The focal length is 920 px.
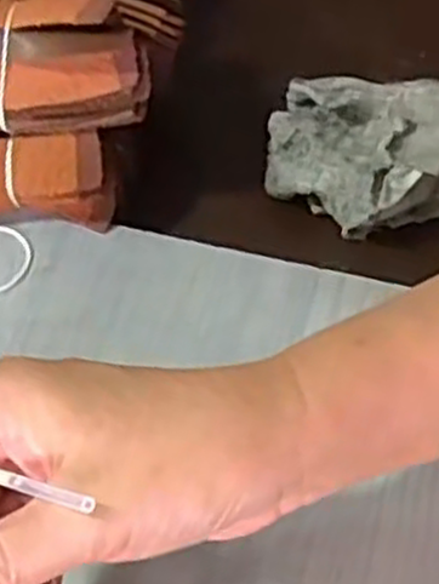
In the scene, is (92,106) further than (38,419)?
Yes

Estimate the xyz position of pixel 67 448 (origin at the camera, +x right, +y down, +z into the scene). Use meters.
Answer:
(-0.042, 0.044, 0.253)

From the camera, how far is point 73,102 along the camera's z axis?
41.0 cm

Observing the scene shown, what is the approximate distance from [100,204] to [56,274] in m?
0.039

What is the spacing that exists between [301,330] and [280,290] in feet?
0.077

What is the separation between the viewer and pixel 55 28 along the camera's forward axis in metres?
0.400

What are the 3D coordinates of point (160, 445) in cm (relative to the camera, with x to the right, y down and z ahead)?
(-1.6, 4.2, 25.1)

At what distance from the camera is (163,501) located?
0.248m

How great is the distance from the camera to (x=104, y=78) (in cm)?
40.3

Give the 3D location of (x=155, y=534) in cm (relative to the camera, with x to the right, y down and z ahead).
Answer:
(-1.8, 6.8, 25.3)

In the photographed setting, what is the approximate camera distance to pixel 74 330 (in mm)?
409

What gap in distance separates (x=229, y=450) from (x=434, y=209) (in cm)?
23.5

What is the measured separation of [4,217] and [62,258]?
0.040 metres

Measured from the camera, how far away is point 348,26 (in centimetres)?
54.4

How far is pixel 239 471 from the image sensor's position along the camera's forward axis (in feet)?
0.836

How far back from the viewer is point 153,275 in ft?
1.396

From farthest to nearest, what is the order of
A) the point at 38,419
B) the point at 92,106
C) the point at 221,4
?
1. the point at 221,4
2. the point at 92,106
3. the point at 38,419

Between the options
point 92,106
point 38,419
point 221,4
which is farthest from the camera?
point 221,4

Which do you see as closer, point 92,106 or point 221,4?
point 92,106

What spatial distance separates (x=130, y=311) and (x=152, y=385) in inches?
6.03

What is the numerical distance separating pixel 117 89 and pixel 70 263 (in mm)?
84

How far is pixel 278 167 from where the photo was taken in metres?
0.443
